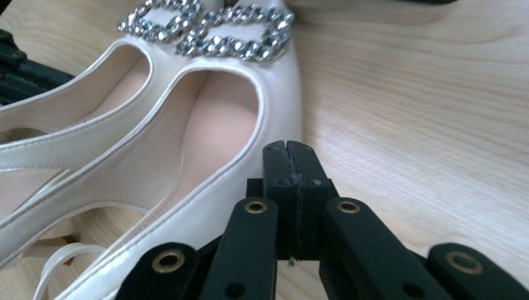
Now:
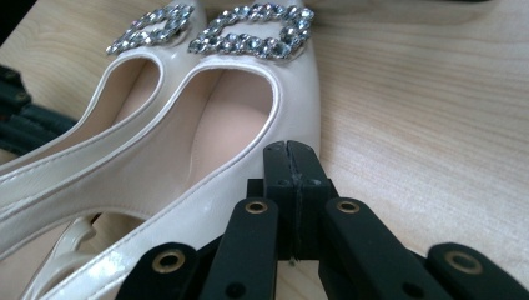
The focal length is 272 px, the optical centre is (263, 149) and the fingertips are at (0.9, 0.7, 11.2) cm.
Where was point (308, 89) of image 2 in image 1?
[290, 88]
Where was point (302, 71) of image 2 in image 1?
[284, 72]
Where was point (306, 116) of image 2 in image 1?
[290, 114]
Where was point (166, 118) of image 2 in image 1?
[156, 116]
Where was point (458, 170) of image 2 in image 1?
[413, 158]
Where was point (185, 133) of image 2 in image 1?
[175, 130]
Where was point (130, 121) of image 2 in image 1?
[119, 113]
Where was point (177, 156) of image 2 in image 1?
[169, 152]
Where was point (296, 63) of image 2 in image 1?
[278, 63]
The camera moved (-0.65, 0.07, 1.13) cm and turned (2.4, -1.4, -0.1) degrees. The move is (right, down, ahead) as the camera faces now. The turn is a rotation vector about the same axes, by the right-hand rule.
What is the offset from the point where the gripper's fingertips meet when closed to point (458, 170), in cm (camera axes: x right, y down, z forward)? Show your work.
Same point in image 1: (413, 158)
Lens distortion: small
Without the rotation = (413, 158) rotated by (-2.4, 1.4, 0.1) degrees = (422, 170)
Disparity in x = 422 − 458 = -36 px
Pixels from centre = 422 − 263 = 159 px
Depth = (focal length × move right − pixels from centre × move ahead) ÷ disparity = (272 × (-0.65) − 159 × 1.13) ÷ (-36) = (-176.8 − 179.67) ÷ (-36) = -356.47 ÷ (-36) = 9.9 cm
Right of the camera = (x − centre x) × depth ÷ focal length = (458 − 263) × 9.9 ÷ 272 = 7.1 cm
Down from the camera = (y − centre y) × depth ÷ focal length = (170 − 149) × 9.9 ÷ 272 = 0.8 cm
From the fingertips = (right, down, depth) − fingertips = (7.1, 0.8, 9.9) − (0.9, 0.7, 11.2) = (6.2, 0.1, -1.3) cm
Between the fingers? no
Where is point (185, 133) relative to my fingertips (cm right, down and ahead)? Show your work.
Same point in image 1: (175, 130)
Lens distortion: small
Without the rotation = (175, 130) rotated by (-2.4, 1.4, 0.1) degrees = (182, 141)
Disparity in y = 141 − 133 = 8 px, too small to triangulate
Depth ≈ 15.4 cm
Right of the camera = (x − centre x) × depth ÷ focal length = (185 − 263) × 15.4 ÷ 272 = -4.4 cm
Down from the camera = (y − centre y) × depth ÷ focal length = (133 − 149) × 15.4 ÷ 272 = -0.9 cm
From the fingertips = (right, down, depth) − fingertips = (-4.4, -0.9, 15.4) − (0.9, 0.7, 11.2) = (-5.3, -1.6, 4.2) cm
Between the fingers? no
